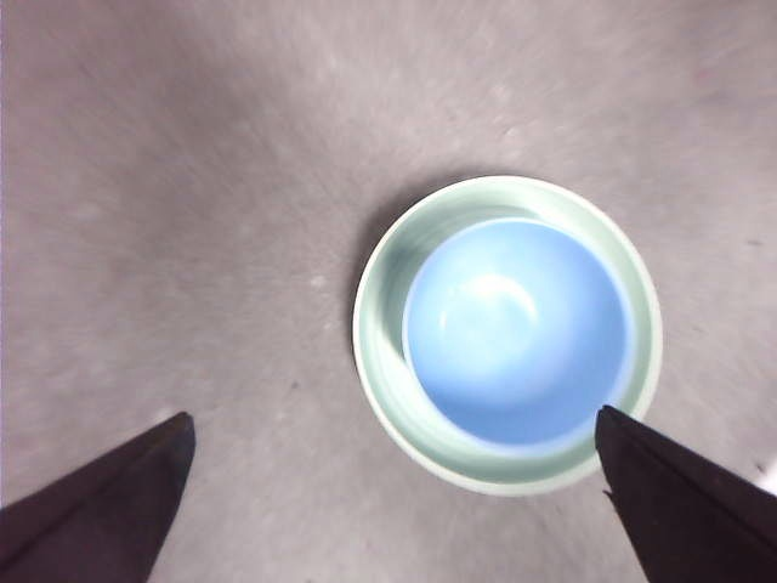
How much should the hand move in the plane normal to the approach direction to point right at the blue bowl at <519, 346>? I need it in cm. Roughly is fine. Go 8 cm to the right and 9 cm down.
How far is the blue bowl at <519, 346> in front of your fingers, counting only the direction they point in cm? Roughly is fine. 23 cm forward.
